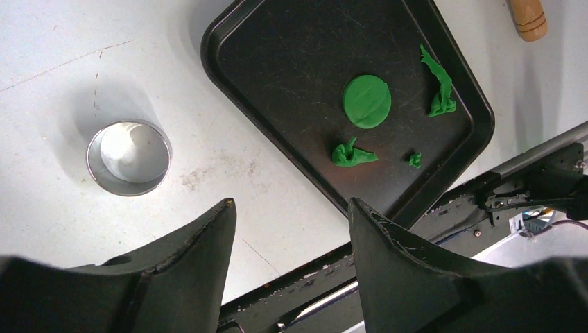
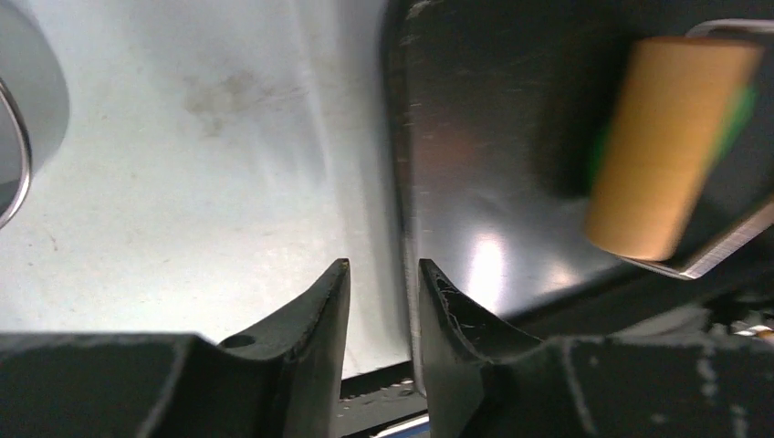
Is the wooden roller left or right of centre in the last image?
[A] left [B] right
B
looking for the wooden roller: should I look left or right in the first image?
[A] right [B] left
A
